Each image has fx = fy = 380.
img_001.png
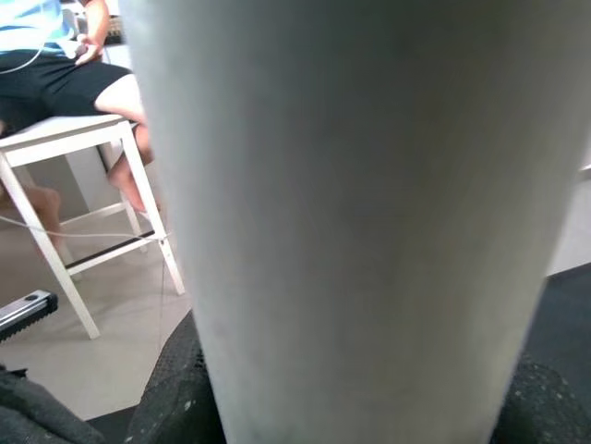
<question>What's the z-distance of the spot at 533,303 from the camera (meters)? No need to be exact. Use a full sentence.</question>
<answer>The picture puts the spot at 533,303 at a depth of 0.06m.</answer>
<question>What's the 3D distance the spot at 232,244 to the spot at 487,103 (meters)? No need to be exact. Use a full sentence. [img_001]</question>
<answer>distance from the spot at 232,244 to the spot at 487,103 is roughly 0.03m</answer>
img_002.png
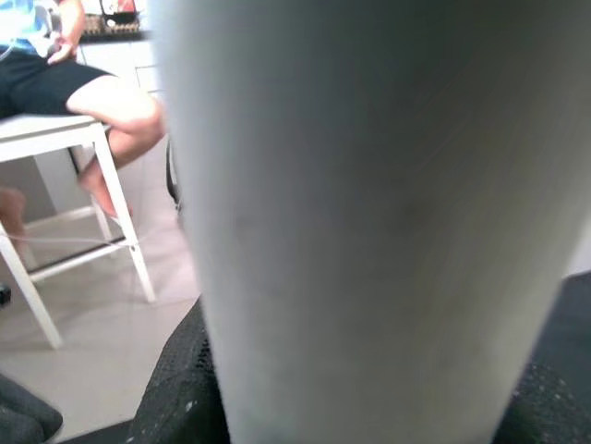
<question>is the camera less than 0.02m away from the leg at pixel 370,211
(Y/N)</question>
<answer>N</answer>
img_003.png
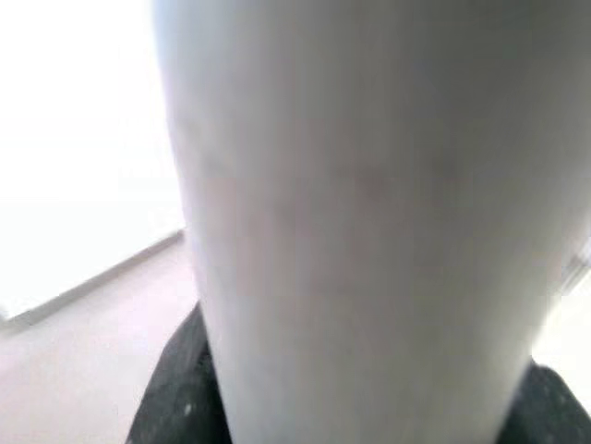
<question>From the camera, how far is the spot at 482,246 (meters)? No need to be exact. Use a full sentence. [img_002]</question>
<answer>The spot at 482,246 appears at a camera distance of 0.05m.</answer>
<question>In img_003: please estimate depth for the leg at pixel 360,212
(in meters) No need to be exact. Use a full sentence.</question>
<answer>In camera coordinates, the leg at pixel 360,212 has a depth of 0.05m.</answer>
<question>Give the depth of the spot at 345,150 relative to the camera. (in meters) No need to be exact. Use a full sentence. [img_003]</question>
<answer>As far as I can tell, the spot at 345,150 is 0.04m from the camera.</answer>
